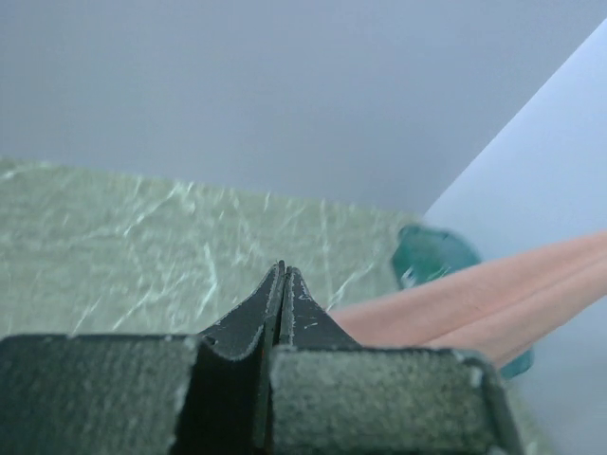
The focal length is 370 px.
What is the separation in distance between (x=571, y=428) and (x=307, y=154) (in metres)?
0.77

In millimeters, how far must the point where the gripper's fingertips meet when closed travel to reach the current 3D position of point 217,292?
528

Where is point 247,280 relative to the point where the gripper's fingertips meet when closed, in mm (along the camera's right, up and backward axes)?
(-97, -76, -543)

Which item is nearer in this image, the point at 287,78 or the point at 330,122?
the point at 287,78

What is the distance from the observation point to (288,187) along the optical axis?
0.89m

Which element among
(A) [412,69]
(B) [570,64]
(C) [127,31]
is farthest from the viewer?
(B) [570,64]

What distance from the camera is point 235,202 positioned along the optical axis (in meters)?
0.81

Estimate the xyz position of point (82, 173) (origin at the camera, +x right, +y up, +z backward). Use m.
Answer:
(-0.412, 0.105, -0.692)

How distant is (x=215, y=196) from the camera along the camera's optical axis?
801 mm

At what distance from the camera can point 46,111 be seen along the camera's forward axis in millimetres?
616

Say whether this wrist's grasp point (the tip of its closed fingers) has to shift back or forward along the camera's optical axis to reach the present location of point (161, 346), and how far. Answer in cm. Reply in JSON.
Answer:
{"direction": "back", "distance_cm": 11.6}

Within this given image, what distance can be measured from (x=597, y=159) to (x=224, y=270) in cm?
76.4

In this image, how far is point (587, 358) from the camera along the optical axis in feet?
2.34

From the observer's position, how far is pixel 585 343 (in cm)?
71.8

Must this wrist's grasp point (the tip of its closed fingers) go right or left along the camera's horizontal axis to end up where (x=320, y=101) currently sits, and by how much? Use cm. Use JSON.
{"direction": "right", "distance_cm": 4.1}

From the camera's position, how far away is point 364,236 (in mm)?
930

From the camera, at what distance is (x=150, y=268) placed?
24.56 inches

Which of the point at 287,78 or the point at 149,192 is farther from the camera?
the point at 149,192

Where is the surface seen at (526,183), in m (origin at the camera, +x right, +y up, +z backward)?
(0.519, 0.108, -0.850)

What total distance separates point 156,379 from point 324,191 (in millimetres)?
908

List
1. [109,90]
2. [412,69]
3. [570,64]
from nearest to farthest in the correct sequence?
[109,90] → [412,69] → [570,64]

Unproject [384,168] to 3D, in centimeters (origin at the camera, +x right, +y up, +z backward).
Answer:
(20.4, 15.3, -92.0)

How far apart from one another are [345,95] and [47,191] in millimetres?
573

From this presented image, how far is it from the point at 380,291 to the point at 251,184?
0.38 m

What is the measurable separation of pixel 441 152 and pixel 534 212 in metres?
0.25

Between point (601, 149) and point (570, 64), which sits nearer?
point (601, 149)

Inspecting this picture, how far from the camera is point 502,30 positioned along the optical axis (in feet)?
2.32
